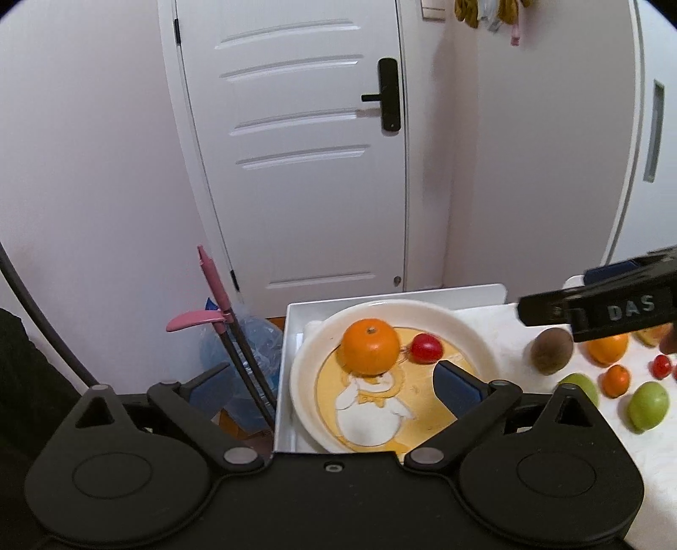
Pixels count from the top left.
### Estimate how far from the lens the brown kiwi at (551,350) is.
27.5 centimetres.

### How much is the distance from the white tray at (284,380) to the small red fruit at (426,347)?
14.3 centimetres.

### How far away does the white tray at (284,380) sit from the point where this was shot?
27.6 centimetres.

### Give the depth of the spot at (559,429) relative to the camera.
6.0 centimetres.

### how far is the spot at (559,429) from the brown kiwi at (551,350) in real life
27.8 centimetres.

